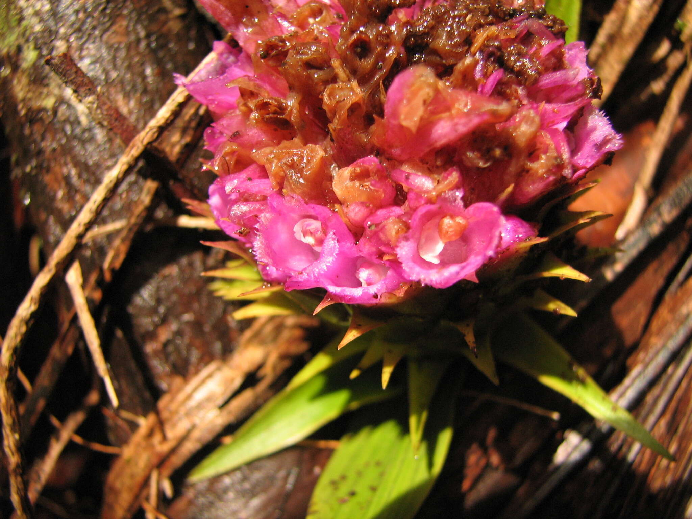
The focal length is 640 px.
- Work out how long the wood splinter seen at (90, 328) is.
- 1.9cm
- From this vantage point, how far off is the green leaf seen at (295, 418)?
a) 15.0cm b) 7.9cm
- b
